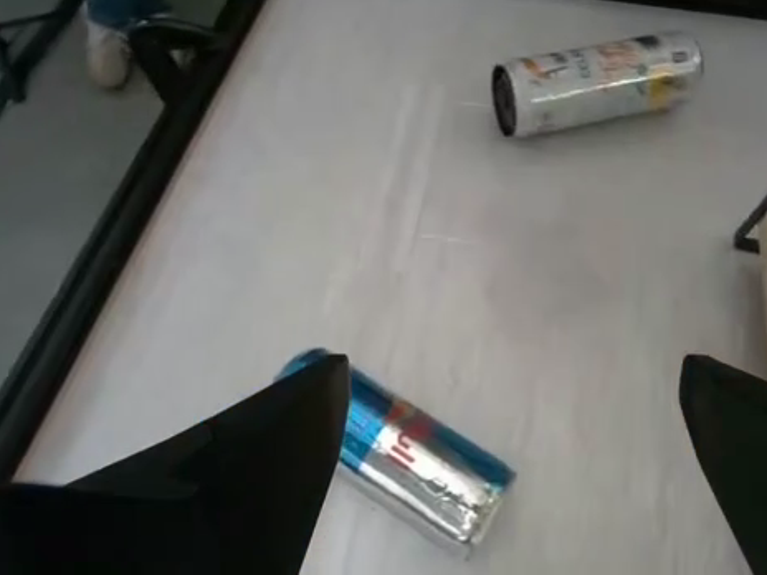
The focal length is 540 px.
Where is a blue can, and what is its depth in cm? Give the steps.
Position in the image: (409, 460)
Opposite edges: (384, 504), (437, 422)
Apparent span = √((437 - 384)² + (504 - 422)²) = 98 px
Actual span ≈ 5.0 cm
Distance from the camera = focal length · actual span / apparent span = 540 · 5.0 / 98 = 27.6 cm
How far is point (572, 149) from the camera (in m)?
0.431
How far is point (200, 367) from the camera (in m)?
0.345
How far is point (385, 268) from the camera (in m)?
0.380
